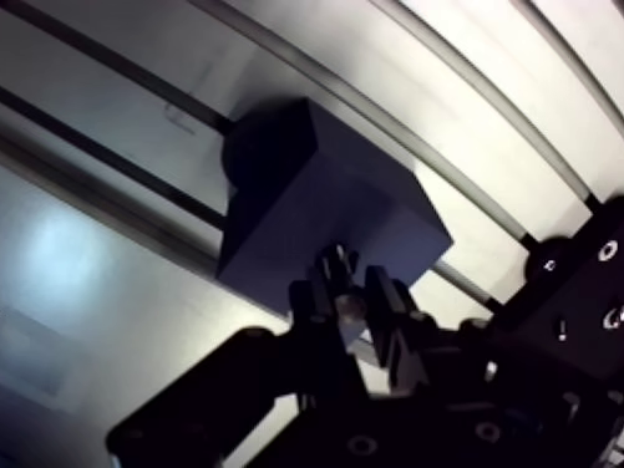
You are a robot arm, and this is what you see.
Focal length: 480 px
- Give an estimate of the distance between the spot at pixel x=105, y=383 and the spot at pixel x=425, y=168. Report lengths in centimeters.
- 26.9 centimeters
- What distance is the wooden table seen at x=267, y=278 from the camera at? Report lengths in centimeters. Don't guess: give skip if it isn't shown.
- skip
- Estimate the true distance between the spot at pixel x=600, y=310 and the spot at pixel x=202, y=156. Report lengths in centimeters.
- 31.9 centimeters
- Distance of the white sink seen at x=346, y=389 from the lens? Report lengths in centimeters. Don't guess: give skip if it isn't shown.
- skip
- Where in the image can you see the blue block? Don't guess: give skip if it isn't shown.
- x=321, y=199
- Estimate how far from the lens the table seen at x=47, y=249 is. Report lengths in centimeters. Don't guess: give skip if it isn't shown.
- 25.5 centimeters
